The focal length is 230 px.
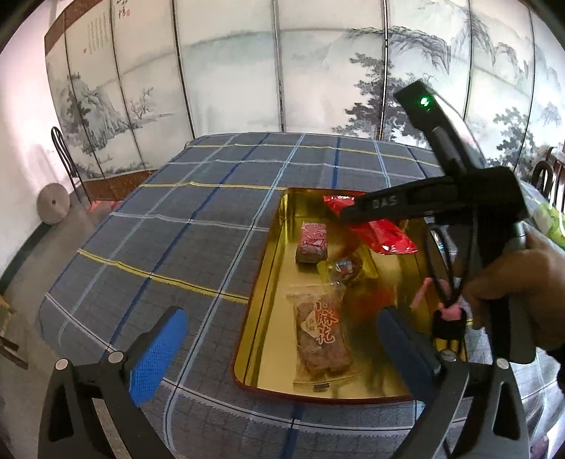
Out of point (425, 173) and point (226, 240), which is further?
point (425, 173)

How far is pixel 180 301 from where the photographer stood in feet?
0.725

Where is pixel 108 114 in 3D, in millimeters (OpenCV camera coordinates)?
(-1180, -810, 1052)

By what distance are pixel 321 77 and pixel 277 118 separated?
31.5 cm

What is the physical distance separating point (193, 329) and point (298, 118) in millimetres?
1080

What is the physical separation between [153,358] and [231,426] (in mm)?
118

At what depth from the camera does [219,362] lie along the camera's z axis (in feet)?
0.556

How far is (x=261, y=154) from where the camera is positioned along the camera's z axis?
1.686 ft

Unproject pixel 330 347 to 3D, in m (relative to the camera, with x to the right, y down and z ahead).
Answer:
(0.038, 0.092, 0.158)

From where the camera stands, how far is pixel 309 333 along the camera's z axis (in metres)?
0.168

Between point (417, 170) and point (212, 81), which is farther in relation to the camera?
point (212, 81)

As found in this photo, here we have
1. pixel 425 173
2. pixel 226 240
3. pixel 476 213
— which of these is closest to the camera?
pixel 476 213

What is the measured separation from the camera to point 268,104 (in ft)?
3.309

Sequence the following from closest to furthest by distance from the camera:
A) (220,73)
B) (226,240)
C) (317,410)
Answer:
(317,410), (226,240), (220,73)

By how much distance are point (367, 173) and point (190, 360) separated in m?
0.426

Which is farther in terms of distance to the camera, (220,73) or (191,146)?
(220,73)

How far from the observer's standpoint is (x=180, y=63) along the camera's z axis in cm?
84.7

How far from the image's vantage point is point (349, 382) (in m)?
0.149

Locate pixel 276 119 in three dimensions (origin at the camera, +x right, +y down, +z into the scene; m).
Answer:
(-0.031, -0.562, 1.059)

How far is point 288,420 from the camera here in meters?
0.129

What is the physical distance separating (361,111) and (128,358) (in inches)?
44.78

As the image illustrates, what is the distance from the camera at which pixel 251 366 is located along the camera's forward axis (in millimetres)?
164

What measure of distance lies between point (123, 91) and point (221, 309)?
59.63 inches
